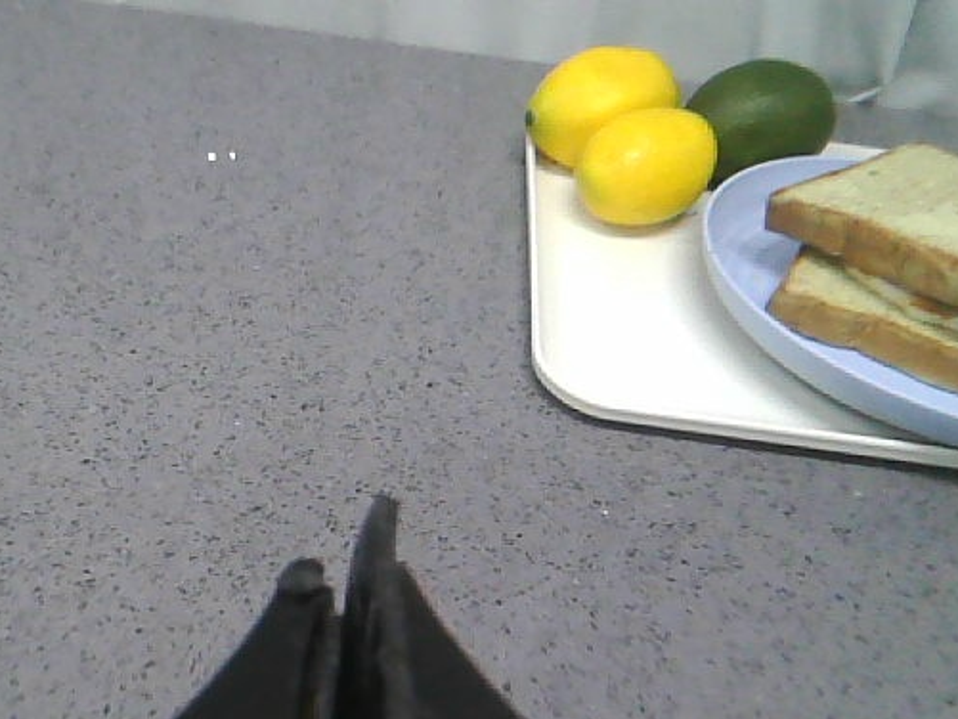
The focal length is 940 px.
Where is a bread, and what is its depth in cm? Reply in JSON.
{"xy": [828, 305], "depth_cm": 42.5}
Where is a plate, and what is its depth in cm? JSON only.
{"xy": [748, 259], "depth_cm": 48.6}
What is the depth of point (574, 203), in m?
0.523
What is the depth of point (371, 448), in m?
0.374
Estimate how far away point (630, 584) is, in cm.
33.5
